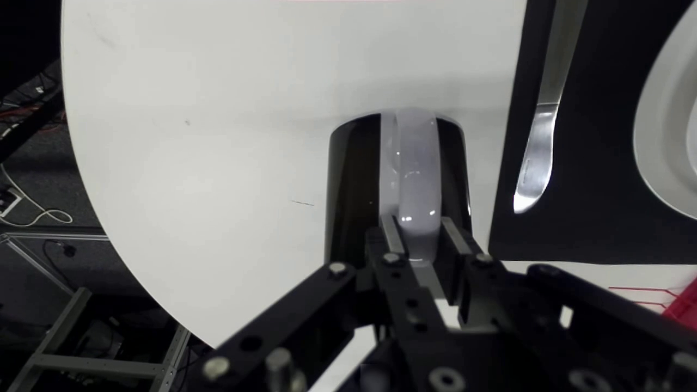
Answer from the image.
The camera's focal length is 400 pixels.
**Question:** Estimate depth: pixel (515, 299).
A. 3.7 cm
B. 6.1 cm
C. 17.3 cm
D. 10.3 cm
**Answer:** D

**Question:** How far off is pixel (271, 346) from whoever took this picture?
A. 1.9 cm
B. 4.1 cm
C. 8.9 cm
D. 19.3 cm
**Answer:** C

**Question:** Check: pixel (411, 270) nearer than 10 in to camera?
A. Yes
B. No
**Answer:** A

